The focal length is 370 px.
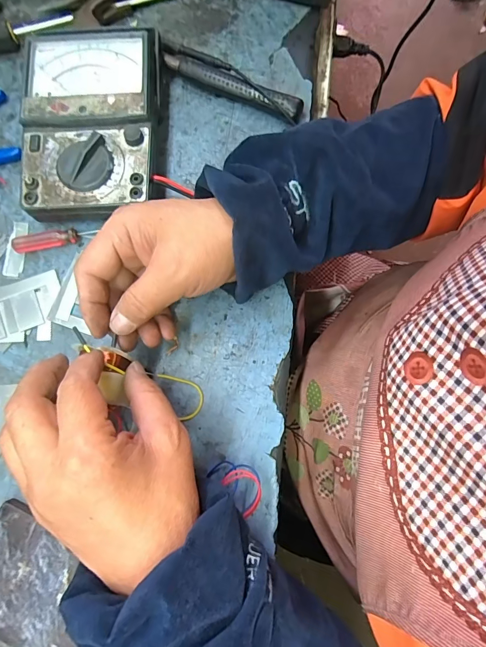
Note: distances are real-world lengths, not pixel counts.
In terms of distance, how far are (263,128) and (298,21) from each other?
5.28 inches

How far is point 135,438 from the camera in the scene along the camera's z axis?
0.748ft

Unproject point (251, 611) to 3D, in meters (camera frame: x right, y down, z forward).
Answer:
(0.005, 0.153, 0.198)

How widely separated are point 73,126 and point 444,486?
0.37m

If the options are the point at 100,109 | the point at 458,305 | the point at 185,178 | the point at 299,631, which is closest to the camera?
the point at 458,305

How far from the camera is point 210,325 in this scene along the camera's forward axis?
0.32 meters

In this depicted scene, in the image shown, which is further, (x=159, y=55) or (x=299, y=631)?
(x=159, y=55)

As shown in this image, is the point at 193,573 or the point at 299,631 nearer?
the point at 193,573

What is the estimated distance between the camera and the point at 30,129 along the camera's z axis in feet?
1.05

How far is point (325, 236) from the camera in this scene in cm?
26.4

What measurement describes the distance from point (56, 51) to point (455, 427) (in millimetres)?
427

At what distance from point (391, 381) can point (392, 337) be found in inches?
1.06

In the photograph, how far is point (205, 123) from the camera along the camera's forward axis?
0.37m

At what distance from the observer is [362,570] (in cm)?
23.4

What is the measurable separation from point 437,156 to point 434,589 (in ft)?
0.98

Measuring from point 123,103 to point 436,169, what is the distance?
270mm

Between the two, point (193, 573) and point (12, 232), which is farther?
point (12, 232)

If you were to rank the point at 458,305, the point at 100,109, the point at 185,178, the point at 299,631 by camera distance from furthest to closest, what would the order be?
1. the point at 185,178
2. the point at 100,109
3. the point at 299,631
4. the point at 458,305

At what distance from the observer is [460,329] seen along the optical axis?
0.564 ft

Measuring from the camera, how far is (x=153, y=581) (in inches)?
7.07

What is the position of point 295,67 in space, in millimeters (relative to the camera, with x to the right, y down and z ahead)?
(53, -258, 376)

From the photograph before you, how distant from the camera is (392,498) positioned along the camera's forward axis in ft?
0.67

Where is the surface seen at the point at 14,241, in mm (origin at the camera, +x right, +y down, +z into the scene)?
(-203, -73, 332)
